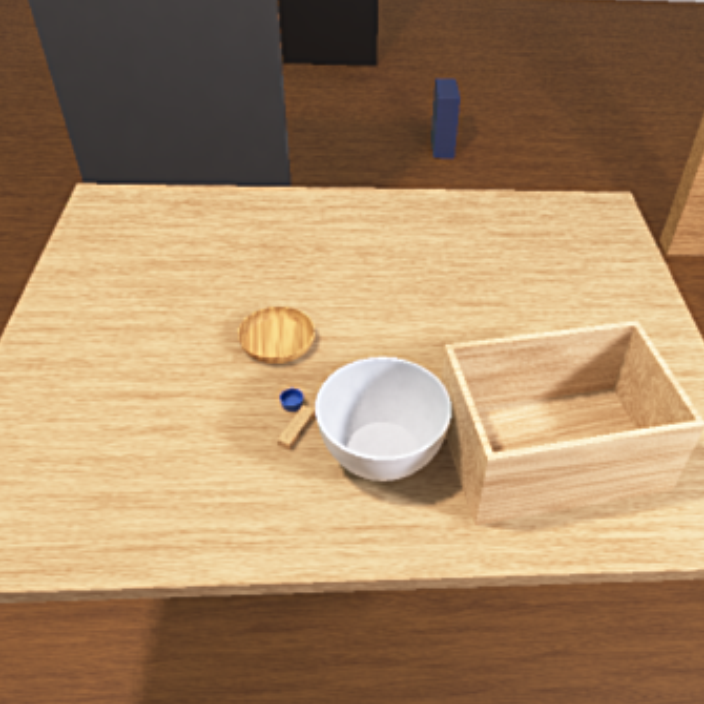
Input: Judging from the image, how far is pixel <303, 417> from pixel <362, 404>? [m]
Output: 0.091
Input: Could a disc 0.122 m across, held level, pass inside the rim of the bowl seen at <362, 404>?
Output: yes
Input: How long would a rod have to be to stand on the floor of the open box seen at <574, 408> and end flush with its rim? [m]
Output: 0.141
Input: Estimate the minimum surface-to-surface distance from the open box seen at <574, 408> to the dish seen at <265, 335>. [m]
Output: 0.245
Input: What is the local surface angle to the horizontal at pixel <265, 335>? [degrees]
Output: 1
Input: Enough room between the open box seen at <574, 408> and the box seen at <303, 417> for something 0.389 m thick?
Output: no
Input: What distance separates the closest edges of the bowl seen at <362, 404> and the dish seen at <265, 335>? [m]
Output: 0.144
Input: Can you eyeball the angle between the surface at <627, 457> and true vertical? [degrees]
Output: 0
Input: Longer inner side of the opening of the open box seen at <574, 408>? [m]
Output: 0.287
